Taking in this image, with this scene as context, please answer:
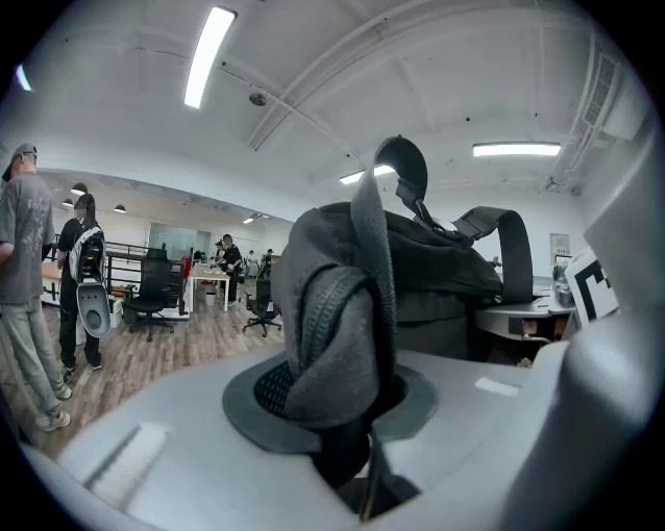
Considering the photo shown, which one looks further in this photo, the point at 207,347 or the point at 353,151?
the point at 353,151

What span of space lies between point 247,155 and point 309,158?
1241mm

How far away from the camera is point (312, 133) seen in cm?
217.8

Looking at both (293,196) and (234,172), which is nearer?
(234,172)

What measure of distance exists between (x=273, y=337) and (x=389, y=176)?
142.46 inches

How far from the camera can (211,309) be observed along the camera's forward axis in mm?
2749

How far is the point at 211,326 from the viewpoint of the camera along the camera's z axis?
83.31 inches

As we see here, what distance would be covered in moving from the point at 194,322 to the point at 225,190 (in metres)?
2.37

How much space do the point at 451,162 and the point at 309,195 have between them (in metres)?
3.13

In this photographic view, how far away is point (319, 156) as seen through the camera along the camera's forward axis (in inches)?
108.90

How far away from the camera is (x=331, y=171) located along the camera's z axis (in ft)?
10.49

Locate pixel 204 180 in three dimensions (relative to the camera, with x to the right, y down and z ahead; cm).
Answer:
(-215.7, -144.1, 201.3)

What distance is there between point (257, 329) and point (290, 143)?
343.8cm

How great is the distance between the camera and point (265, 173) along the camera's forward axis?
9.200 ft

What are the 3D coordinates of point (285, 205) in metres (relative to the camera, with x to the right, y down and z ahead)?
(-1.037, -1.317, 3.231)

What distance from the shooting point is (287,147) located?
2.53 metres

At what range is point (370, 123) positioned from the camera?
1.86 metres

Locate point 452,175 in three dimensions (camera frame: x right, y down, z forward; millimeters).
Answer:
(2379, -1770, 2405)

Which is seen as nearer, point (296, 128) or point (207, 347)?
point (207, 347)

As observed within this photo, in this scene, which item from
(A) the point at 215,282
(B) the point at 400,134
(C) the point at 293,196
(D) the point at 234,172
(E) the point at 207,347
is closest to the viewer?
(E) the point at 207,347

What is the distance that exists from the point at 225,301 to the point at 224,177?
2440 mm

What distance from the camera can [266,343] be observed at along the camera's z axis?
6.876ft

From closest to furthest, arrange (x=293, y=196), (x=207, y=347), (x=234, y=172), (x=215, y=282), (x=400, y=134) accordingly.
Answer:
(x=207, y=347), (x=400, y=134), (x=234, y=172), (x=293, y=196), (x=215, y=282)
